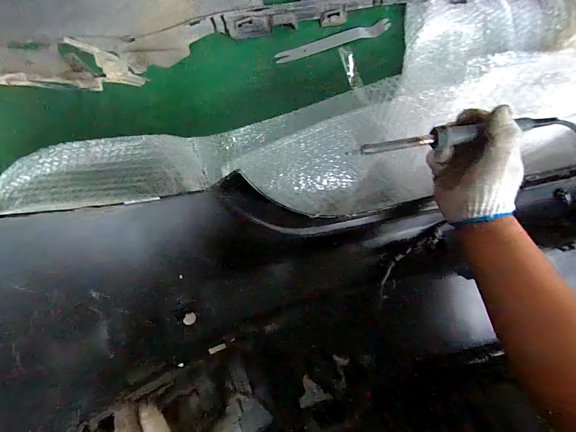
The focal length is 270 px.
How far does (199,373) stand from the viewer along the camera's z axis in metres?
0.386

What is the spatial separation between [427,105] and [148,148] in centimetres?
47.7

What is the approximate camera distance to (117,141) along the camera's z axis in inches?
19.05

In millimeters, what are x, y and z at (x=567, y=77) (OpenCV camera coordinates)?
(337, -167, 321)

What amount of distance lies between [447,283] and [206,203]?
39.0cm

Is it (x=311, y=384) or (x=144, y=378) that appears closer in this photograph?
(x=144, y=378)

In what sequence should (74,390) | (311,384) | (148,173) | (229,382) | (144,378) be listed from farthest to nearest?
(148,173) → (311,384) → (229,382) → (144,378) → (74,390)

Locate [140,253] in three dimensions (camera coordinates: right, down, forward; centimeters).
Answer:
(-20.5, 5.2, 36.9)

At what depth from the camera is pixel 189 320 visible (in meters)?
0.403

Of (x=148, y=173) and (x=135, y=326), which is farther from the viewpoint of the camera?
(x=148, y=173)

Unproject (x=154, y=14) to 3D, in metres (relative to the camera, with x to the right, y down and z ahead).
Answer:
(-0.221, -0.332, 0.439)

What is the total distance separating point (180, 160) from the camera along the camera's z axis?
0.480 m

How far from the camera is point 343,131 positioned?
1.387 ft

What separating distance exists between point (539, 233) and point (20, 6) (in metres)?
0.892

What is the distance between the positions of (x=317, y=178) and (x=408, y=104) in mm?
183

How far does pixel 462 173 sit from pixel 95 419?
1.723ft

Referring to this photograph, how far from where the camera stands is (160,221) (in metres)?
0.385

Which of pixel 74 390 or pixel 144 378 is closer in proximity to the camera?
pixel 74 390

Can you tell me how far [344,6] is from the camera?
52.0cm

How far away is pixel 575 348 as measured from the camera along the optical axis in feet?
0.940

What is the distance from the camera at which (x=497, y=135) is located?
0.292 metres

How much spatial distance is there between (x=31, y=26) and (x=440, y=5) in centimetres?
66.3

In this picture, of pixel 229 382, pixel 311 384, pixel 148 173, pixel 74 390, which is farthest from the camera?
pixel 148 173
